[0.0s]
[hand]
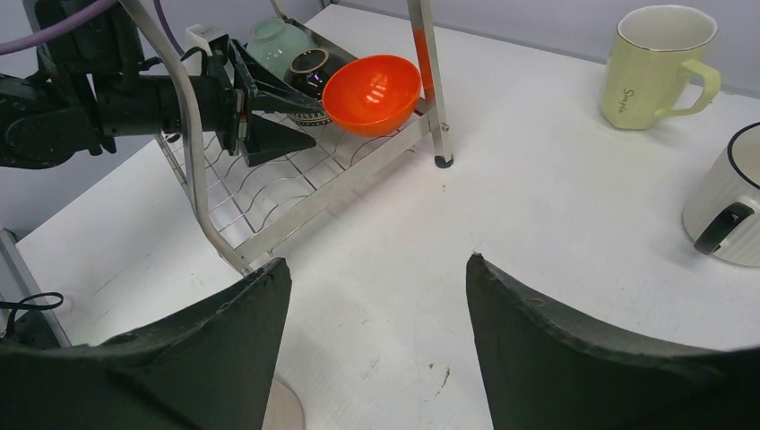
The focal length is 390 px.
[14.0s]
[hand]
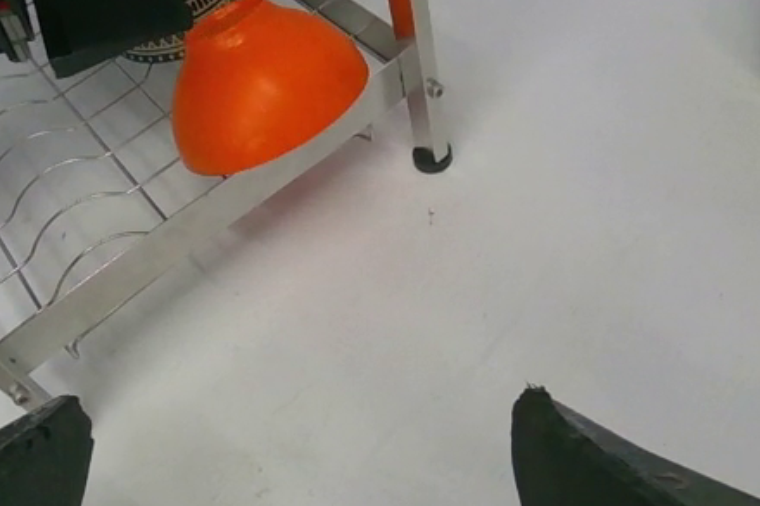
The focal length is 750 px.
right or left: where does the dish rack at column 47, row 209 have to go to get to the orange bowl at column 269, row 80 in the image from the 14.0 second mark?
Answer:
right
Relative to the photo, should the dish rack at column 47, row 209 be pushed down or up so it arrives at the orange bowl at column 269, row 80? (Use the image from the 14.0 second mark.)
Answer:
up
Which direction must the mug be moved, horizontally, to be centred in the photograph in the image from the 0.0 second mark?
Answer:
left
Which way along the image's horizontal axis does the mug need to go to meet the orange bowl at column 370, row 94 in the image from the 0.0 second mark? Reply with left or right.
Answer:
left
